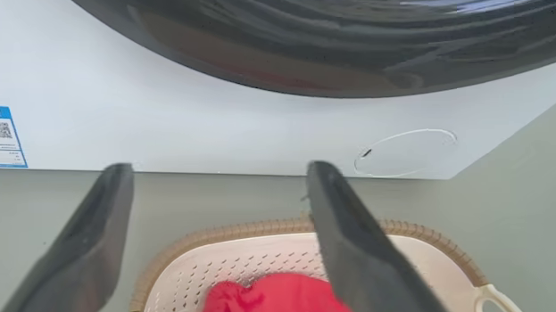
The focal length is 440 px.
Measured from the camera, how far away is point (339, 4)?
0.259 m

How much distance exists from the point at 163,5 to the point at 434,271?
305 millimetres

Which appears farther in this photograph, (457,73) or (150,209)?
(150,209)

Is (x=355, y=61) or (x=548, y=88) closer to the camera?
(x=355, y=61)

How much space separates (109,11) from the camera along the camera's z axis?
0.220 meters

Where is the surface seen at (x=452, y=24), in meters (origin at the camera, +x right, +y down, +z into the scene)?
(0.109, -0.083, 0.277)

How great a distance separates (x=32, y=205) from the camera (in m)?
0.405

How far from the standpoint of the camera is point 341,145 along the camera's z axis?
1.471 ft

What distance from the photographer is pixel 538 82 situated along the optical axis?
0.399 meters

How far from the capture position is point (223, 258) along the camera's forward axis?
34.6cm

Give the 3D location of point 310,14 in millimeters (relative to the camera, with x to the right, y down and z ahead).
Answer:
(19, -85, 259)

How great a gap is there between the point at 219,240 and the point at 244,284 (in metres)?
0.065

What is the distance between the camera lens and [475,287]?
377 millimetres

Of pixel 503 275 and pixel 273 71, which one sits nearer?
pixel 273 71

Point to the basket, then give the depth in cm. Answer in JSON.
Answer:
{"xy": [229, 262], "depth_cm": 35.3}

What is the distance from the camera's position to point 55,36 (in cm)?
26.2

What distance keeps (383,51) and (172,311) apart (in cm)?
25.6

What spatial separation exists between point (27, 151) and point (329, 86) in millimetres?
275
